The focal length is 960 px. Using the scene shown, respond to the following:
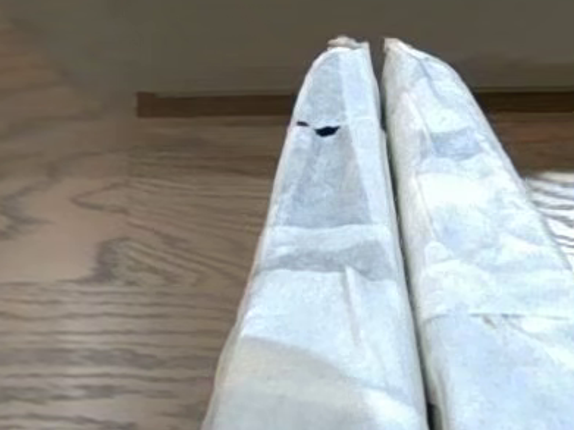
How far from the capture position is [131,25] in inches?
26.92

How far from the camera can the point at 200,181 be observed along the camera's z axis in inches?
35.73

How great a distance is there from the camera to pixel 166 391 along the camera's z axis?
87.6 centimetres

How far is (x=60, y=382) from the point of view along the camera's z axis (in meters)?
0.886

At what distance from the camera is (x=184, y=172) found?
35.80 inches

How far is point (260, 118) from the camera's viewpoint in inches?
35.95

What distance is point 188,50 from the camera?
0.738 m
